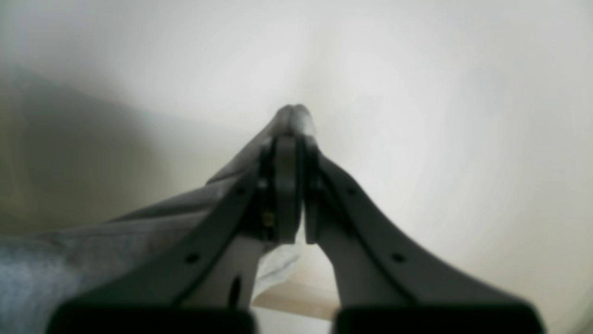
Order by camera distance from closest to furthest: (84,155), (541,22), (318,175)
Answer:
(318,175) < (541,22) < (84,155)

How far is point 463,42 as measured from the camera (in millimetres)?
371

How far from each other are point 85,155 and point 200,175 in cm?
22.8

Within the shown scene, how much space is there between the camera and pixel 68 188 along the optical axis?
53.9cm

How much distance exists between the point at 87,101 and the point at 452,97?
2.037 ft

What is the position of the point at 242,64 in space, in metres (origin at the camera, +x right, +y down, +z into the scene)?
(-0.083, -0.162, 0.399)

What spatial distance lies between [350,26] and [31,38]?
19.55 inches

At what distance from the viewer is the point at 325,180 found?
0.091m

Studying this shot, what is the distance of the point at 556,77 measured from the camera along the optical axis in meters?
0.387

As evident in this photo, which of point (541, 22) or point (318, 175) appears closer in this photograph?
point (318, 175)

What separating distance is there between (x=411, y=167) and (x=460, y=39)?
217 millimetres

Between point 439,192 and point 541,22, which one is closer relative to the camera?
point 541,22

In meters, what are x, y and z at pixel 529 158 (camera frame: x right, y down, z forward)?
(0.420, -0.016, 0.452)

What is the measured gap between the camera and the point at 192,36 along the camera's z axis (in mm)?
382

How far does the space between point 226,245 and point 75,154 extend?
1.979 feet

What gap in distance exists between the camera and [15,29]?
15.18 inches

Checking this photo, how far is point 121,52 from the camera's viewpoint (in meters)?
0.398

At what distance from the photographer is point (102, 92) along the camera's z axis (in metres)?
0.432

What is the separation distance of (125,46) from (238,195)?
0.442 meters

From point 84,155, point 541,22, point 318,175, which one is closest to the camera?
point 318,175

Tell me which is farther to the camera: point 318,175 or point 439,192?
point 439,192

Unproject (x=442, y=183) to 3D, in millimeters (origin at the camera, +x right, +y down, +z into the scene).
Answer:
(286, 32, 494)

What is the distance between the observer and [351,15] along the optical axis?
35.9cm
